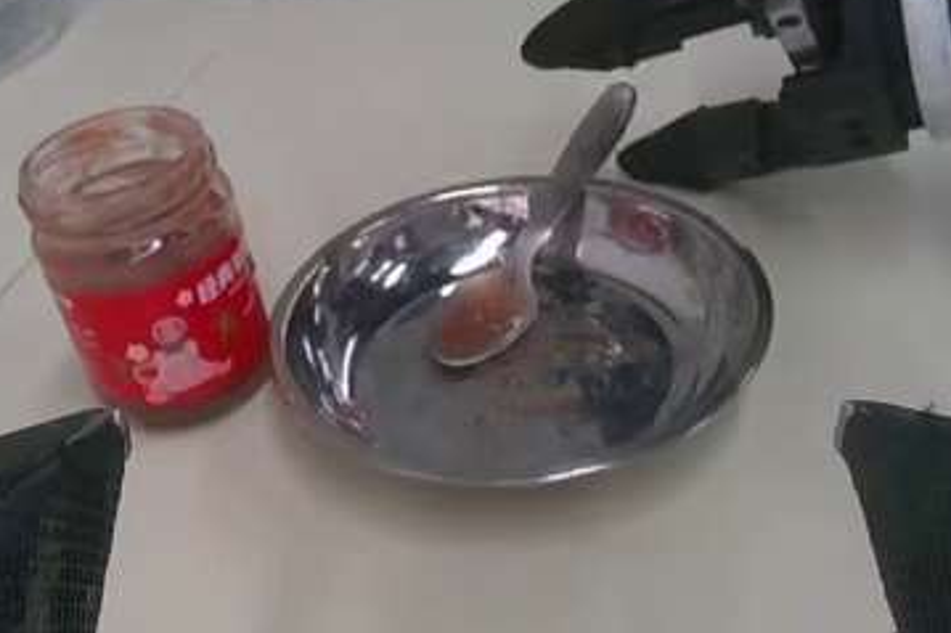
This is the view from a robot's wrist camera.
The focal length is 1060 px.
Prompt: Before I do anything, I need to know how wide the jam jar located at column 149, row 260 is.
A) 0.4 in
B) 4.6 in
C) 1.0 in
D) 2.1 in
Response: D)

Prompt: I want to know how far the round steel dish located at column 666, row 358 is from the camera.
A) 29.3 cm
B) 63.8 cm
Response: A)

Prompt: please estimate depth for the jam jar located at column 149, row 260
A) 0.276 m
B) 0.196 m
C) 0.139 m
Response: A)

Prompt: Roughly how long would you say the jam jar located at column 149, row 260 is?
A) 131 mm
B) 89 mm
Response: B)

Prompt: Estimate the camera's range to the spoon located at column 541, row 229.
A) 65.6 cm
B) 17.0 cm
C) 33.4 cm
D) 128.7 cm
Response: C)

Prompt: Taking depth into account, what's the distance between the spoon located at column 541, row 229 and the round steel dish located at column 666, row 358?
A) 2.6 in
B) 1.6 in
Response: A)

